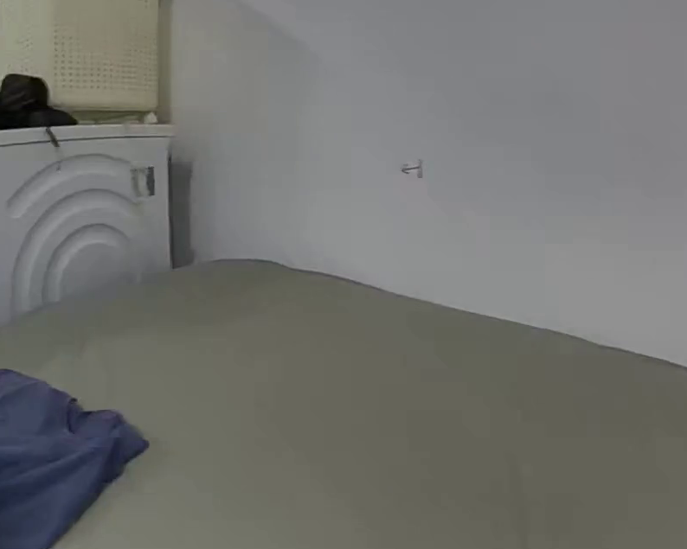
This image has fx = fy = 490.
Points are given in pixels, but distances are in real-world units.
As the crow flies, point column 128, row 498 to point column 420, row 486 is 24.3 cm.
Measured from the camera, point column 548, row 243 is 95.0 cm away.
Of point column 423, row 303 and point column 396, row 439, the more distant from the viewpoint is point column 423, row 303.
Of point column 420, row 486 and point column 355, row 223, the one in front from the camera's view is point column 420, row 486.
Of point column 128, row 498 and point column 441, row 384, the one sitting further away is point column 441, row 384.
